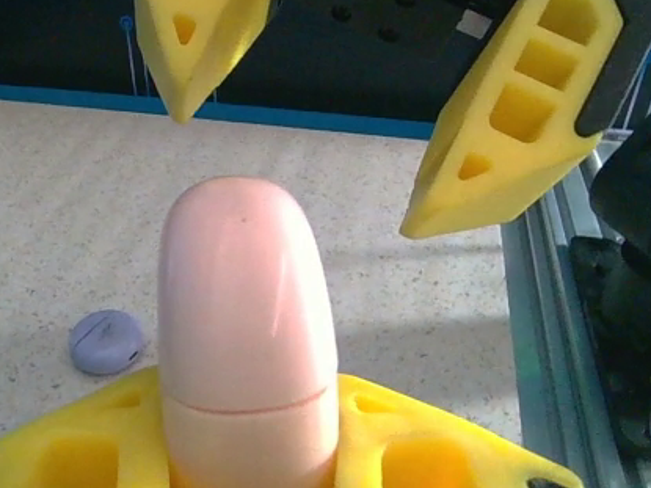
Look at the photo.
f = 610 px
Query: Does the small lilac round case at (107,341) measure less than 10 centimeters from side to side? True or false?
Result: True.
